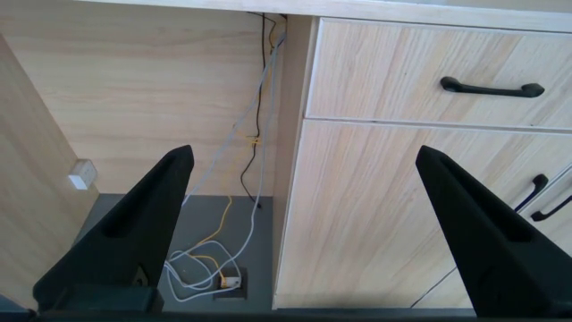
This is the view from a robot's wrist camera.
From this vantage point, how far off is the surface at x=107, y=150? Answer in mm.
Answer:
I'd say 1056 millimetres.
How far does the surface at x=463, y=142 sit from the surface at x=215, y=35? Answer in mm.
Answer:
Estimated: 638 millimetres.
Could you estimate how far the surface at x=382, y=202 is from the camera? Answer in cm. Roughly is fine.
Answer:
Looks like 53 centimetres.
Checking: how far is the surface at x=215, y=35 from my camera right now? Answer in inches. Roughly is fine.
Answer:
Roughly 30 inches from the viewpoint.
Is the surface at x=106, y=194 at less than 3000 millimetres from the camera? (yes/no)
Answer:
Yes
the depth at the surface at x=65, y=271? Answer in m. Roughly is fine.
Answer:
0.07 metres from the camera.
